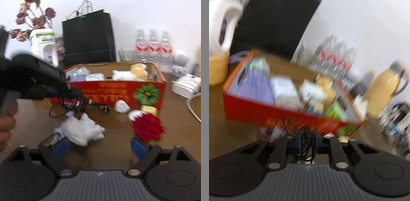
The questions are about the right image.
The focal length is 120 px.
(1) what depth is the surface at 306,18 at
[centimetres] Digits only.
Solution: 33.3
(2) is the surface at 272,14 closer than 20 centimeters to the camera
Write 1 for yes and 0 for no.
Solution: 0
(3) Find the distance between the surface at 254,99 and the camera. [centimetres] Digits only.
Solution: 23.7
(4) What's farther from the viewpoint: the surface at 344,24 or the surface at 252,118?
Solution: surface at 344,24
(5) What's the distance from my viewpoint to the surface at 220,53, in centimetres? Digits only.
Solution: 19.6
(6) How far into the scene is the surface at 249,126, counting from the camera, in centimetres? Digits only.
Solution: 20.2
